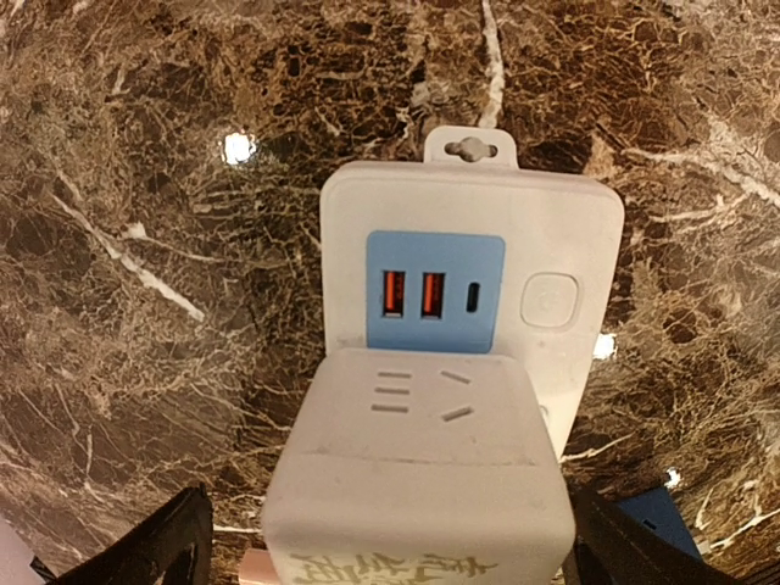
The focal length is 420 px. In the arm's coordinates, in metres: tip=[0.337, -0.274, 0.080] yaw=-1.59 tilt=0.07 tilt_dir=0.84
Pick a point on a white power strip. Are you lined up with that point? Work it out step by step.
White power strip: at (556, 222)
Spot straight below the gripper: (397, 378)
Offset right in the image ~ 0.040 m
Offset up in the image ~ 0.065 m
Image right, in the arm's axes = (cos(yaw), sin(yaw)) = (cos(-1.59), sin(-1.59)) = (-0.019, -1.000)
Image up, in the arm's axes = (-sin(yaw), cos(yaw)) = (1.000, -0.019)
Move = offset right * image right + offset up * image up = 0.040 * (-0.019, -1.000) + 0.065 * (1.000, -0.019) = (0.064, -0.041) m
New position = tip + move = (0.337, -0.274) + (0.064, -0.041) = (0.401, -0.315) m
Distance to move = sqrt(0.064**2 + (-0.041)**2) = 0.076 m
Lined up (within 0.02 m)? 0.076 >= 0.02, so no
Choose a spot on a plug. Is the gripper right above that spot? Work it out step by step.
Plug: at (418, 474)
Spot straight below the gripper: (397, 378)
Offset right in the image ~ 0.006 m
Offset up in the image ~ 0.029 m (measured in the arm's xy plane; from this camera angle, the point appears below the landing spot)
Image right, in the arm's axes = (cos(yaw), sin(yaw)) = (cos(-1.59), sin(-1.59)) = (-0.019, -1.000)
Image up, in the arm's axes = (-sin(yaw), cos(yaw)) = (1.000, -0.019)
Move = offset right * image right + offset up * image up = 0.006 * (-0.019, -1.000) + 0.029 * (1.000, -0.019) = (0.029, -0.007) m
New position = tip + move = (0.337, -0.274) + (0.029, -0.007) = (0.366, -0.281) m
Distance to move = sqrt(0.029**2 + (-0.007)**2) = 0.030 m
Lined up (within 0.02 m)? 0.030 >= 0.02, so no
